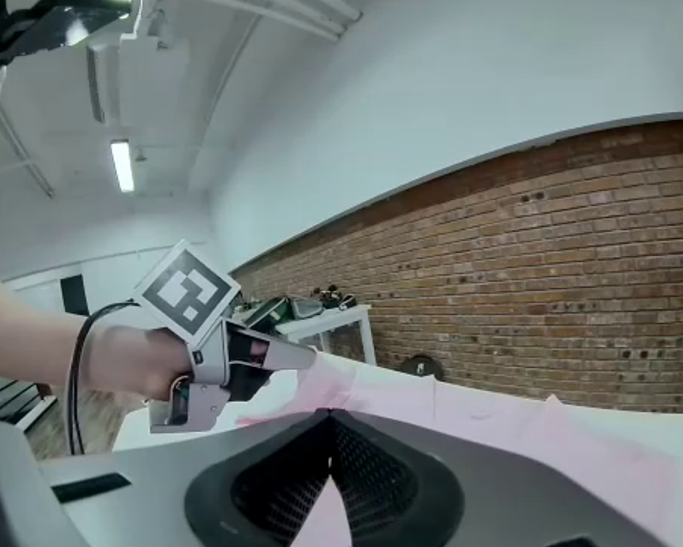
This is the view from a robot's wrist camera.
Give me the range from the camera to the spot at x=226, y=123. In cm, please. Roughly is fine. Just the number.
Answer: 243
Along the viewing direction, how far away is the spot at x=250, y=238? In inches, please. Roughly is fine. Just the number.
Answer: 111
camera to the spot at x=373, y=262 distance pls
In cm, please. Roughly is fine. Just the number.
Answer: 165
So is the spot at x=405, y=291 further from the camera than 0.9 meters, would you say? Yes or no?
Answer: yes
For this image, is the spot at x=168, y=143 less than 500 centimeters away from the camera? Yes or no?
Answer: yes
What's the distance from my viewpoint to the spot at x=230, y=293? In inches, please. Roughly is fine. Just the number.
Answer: 7
